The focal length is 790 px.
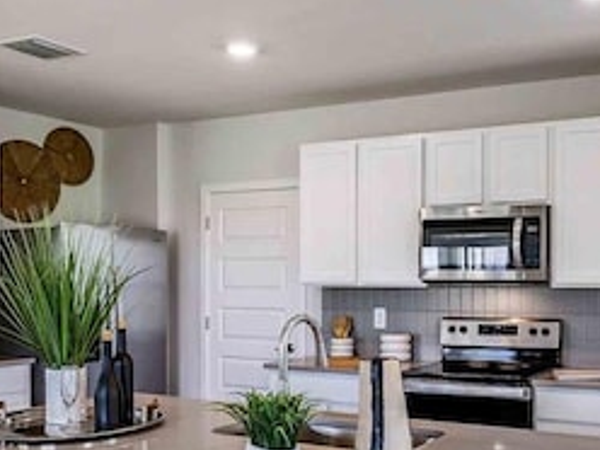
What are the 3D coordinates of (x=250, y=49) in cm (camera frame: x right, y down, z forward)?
(-22, -85, 398)

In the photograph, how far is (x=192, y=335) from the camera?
18.9 feet

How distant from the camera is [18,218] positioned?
542 centimetres

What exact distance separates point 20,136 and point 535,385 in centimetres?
386

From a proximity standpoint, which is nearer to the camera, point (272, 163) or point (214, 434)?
point (214, 434)

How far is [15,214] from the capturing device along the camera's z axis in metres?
5.53

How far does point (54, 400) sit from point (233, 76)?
2481mm

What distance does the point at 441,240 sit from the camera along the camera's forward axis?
4234 millimetres

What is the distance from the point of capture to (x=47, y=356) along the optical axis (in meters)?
2.45

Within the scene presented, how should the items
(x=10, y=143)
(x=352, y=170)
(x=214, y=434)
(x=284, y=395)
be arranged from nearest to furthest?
(x=284, y=395) → (x=214, y=434) → (x=352, y=170) → (x=10, y=143)

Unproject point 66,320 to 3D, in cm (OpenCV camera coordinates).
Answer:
(-67, 29, 243)

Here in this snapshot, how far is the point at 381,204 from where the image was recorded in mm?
4541

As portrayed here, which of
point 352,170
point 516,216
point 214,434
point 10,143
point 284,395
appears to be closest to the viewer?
point 284,395

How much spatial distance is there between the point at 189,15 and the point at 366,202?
5.14ft

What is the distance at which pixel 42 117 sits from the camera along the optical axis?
5.85 metres

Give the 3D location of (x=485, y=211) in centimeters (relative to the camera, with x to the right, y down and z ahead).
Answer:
(99, -7, 409)

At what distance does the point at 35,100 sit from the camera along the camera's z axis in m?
5.34

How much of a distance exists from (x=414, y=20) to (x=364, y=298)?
208 centimetres

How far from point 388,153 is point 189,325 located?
2.12m

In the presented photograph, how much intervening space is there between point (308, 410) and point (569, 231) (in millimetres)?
2333

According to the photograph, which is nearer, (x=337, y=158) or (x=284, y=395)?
(x=284, y=395)

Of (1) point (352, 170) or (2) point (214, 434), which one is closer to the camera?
(2) point (214, 434)

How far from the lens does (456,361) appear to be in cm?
443
